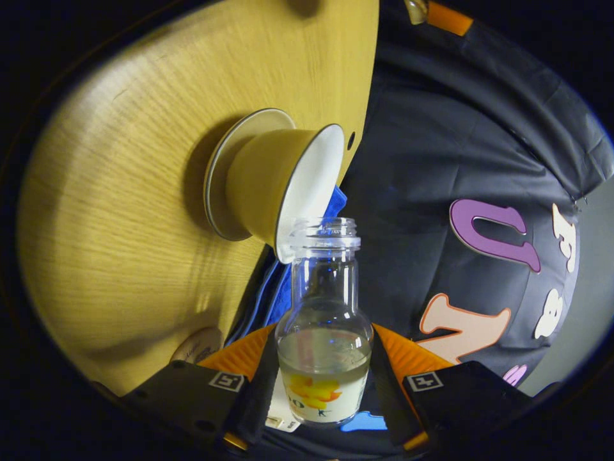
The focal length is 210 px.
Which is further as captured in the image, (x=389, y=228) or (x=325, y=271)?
(x=389, y=228)

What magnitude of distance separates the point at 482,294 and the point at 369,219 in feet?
1.291

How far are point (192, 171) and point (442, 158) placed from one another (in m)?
0.609

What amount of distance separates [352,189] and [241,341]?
54.4 cm

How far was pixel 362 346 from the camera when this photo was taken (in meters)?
0.089

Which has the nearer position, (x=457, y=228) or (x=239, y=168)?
(x=239, y=168)

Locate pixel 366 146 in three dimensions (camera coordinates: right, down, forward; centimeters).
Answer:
(18.3, -30.9, 58.1)

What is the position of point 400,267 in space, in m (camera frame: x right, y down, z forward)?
(0.224, 0.103, 0.446)

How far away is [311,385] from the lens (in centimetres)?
8.1

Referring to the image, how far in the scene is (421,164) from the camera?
1.594 feet

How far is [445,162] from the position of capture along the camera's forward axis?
1.467 feet

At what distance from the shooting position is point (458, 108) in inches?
15.76

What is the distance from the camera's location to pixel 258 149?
0.069 meters

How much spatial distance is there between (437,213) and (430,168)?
149 millimetres

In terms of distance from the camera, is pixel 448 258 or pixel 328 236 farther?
pixel 448 258

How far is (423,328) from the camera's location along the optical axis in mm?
368

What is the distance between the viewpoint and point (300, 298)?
10.1cm

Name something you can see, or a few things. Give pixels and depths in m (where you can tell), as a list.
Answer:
- teacup [269, 186]: 0.063 m
- bottle [324, 288]: 0.097 m
- blue cloth [277, 291]
- round coaster [197, 346]
